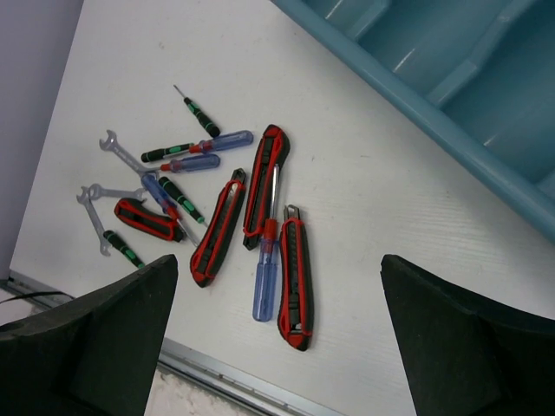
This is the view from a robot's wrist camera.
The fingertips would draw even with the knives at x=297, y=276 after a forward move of eleven centimetres.
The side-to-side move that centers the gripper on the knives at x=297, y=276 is two centimetres right.
